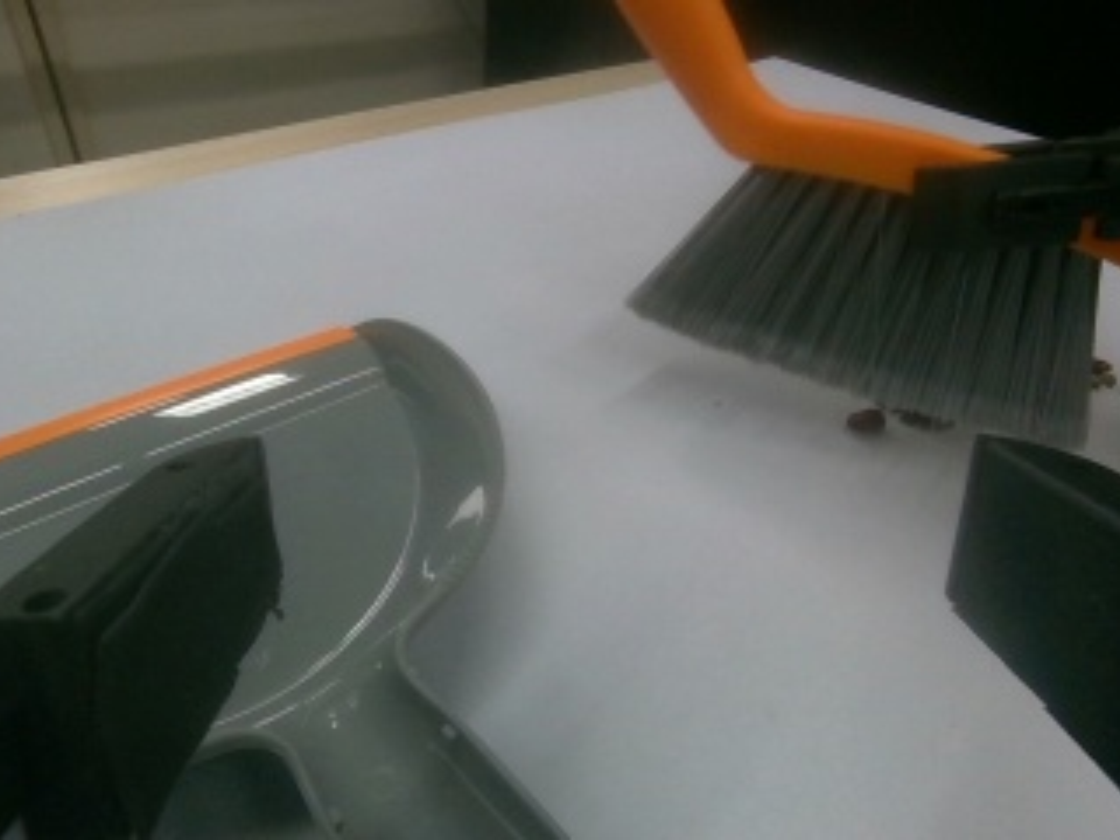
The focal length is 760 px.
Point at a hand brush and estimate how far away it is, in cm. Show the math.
Pixel: (799, 285)
Edge pixels: (799, 371), (886, 124)
Apparent span = √((886 - 799)² + (371 - 124)²) = 262 px
True span ≈ 7.3 cm
Depth = focal length · true span / apparent span = 760 · 7.3 / 262 = 21.2 cm
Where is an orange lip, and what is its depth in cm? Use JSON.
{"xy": [117, 411], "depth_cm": 23.5}
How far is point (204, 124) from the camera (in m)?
1.410
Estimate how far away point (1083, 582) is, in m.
0.068
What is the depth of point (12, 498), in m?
0.205
